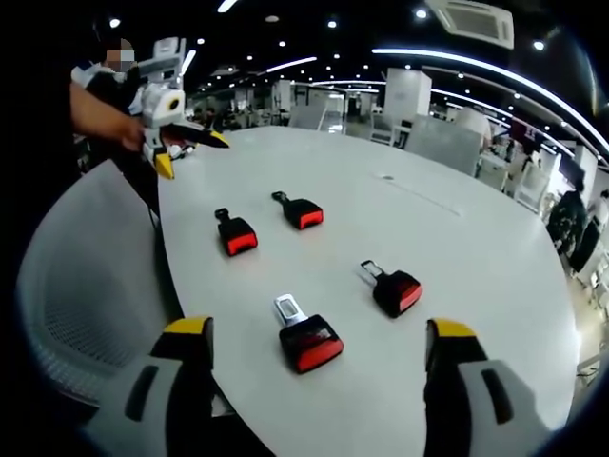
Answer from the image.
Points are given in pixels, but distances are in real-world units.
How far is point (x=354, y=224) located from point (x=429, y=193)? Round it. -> ~34 cm
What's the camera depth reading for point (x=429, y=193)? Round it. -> ~53 cm
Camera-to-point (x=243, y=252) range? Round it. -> ~29 cm
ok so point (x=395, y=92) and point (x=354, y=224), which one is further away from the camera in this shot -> point (x=395, y=92)
